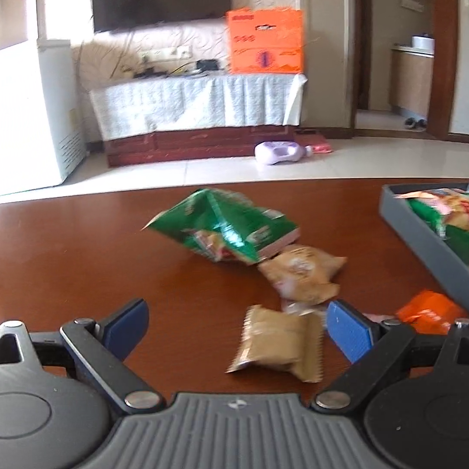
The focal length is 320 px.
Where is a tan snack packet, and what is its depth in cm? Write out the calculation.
Position in the image: (279, 344)
Edge pixels: (241, 337), (322, 347)
Apparent span = √((322 - 241)² + (347 - 337)²) = 82 px
Real span ≈ 6.1 cm
Depth = focal length · real span / apparent span = 320 · 6.1 / 82 = 23.8 cm
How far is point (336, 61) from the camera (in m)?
2.022
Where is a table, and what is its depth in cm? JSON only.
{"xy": [45, 255], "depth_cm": 35.5}
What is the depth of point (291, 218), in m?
0.411
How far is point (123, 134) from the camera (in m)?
1.816
